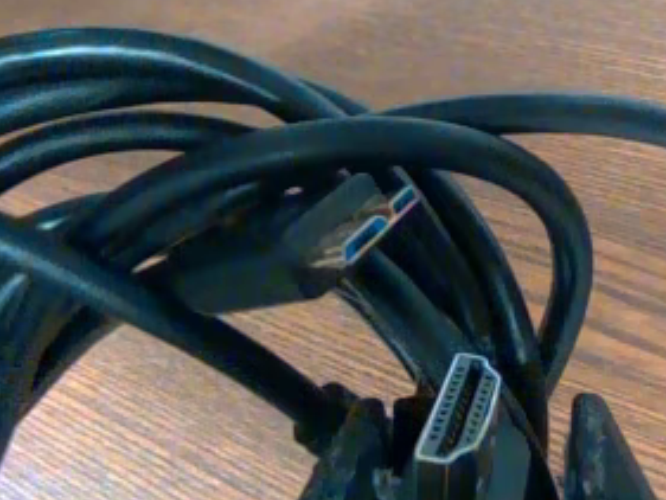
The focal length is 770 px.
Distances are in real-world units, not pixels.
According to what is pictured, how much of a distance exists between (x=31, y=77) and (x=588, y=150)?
187 mm

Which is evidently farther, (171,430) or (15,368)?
(171,430)

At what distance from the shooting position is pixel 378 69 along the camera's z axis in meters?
0.297

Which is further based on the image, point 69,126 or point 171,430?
point 171,430

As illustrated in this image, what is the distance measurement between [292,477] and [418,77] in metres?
0.148

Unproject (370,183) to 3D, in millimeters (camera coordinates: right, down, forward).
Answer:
(5, -9, 101)

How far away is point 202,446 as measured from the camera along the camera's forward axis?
0.807 ft

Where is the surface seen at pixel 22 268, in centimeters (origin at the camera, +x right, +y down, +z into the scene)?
(-3.4, 0.2, 9.6)

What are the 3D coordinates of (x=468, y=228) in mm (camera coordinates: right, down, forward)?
(20, -3, 110)

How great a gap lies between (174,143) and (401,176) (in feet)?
0.098

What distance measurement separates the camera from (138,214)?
98mm

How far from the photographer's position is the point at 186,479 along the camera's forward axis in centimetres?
24.3

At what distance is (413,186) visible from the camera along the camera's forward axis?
107 millimetres

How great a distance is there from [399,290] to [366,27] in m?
0.226

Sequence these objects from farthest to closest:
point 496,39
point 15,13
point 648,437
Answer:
point 15,13, point 496,39, point 648,437

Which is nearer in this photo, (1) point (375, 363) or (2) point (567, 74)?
(1) point (375, 363)

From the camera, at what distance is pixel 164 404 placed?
0.849ft

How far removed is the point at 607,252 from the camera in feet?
0.733

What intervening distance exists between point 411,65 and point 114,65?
0.206 meters

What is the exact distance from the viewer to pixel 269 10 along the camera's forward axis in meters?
0.339

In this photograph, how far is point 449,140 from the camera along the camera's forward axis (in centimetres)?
9.5

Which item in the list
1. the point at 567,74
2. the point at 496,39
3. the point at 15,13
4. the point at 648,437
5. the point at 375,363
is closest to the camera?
the point at 648,437
